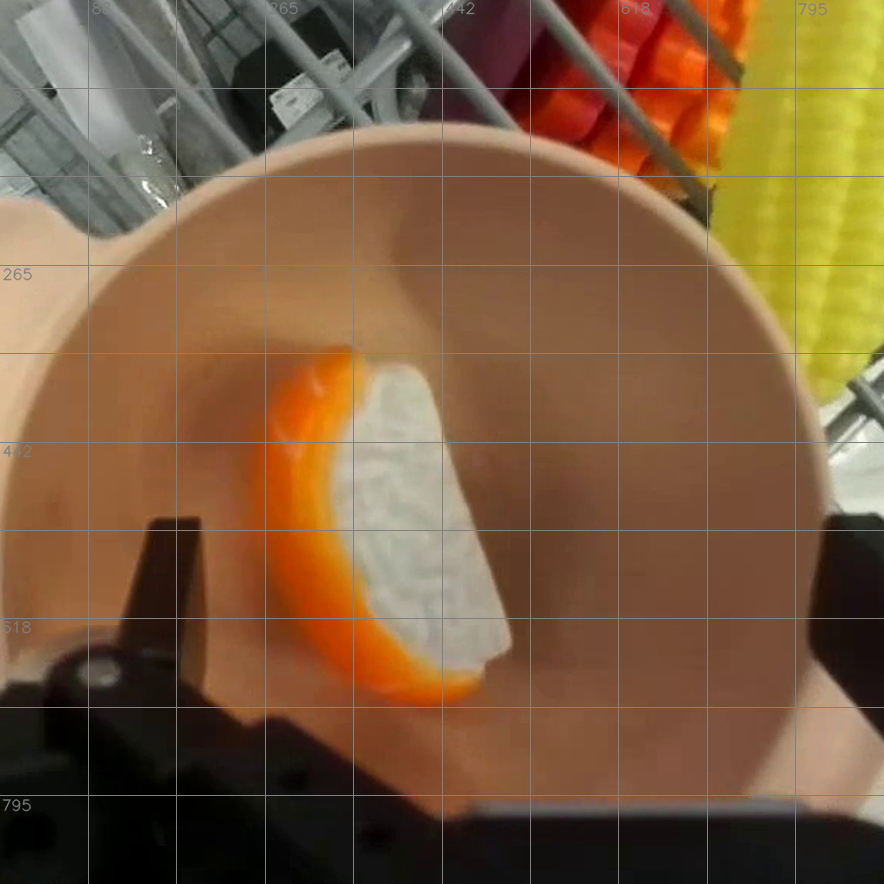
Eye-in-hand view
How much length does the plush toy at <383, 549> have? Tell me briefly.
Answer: Best guess, 0.061m.
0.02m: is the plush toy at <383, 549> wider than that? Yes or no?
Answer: Yes
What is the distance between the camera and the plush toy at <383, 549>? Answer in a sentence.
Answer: It's about 0.193m away.
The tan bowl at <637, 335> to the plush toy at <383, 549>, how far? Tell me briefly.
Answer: Roughly 0.055m in a straight line.
